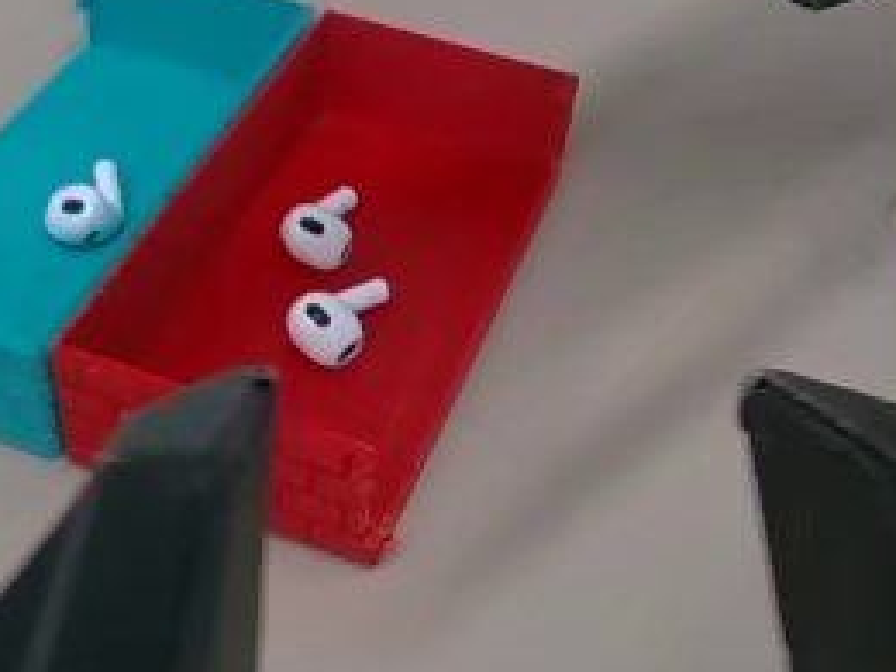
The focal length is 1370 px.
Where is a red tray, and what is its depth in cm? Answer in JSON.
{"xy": [442, 136], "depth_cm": 36.7}
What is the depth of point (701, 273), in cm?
34.0
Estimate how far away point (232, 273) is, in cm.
32.3
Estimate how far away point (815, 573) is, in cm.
8.9
